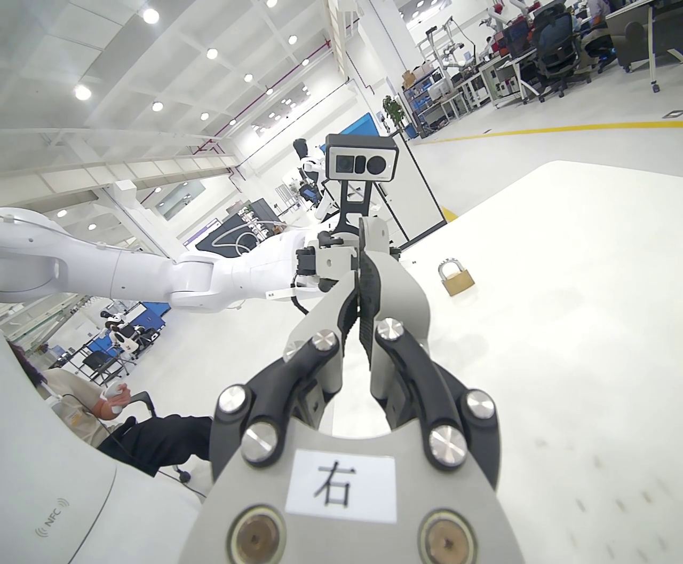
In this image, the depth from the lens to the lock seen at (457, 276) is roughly 41 centimeters.
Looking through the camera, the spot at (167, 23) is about 274 centimeters away.
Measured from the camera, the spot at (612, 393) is 20 centimeters away.
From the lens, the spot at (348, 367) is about 47 centimeters away.
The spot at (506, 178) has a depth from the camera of 225 centimeters.
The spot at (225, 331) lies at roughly 377 centimeters from the camera.
